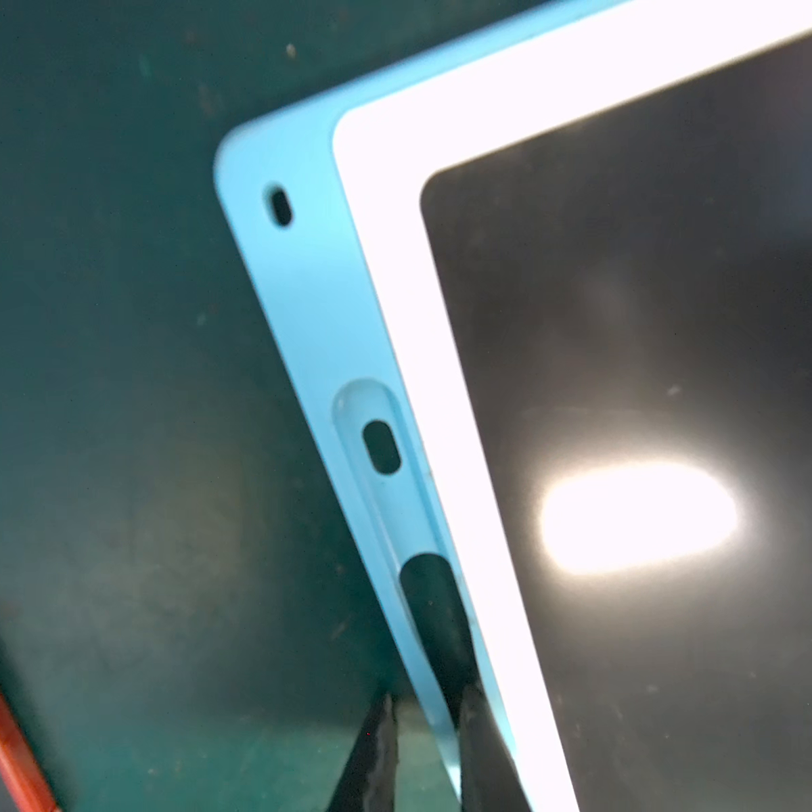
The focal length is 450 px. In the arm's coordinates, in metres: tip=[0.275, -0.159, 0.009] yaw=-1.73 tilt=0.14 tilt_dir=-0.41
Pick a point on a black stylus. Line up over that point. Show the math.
Black stylus: at (427, 591)
Where the gripper would land: (428, 690)
Offset right in the image ≈ -0.001 m
Offset up in the image ≈ 0.025 m
Image right, in the arm's axes = (cos(yaw), sin(yaw)) = (cos(-1.73), sin(-1.73)) = (-0.159, -0.987)
Image up, in the arm's axes = (-sin(yaw), cos(yaw)) = (0.987, -0.159)
Move = offset right · image right + offset up · image up = -0.001 · (-0.159, -0.987) + 0.025 · (0.987, -0.159) = (0.025, -0.003) m
New position = tip + move = (0.275, -0.159) + (0.025, -0.003) = (0.300, -0.162) m
Length of the move = √(0.025² + (-0.003)²) = 0.025 m
Lined up before moving (within 0.02 m)? 0.025 ≥ 0.02, so no
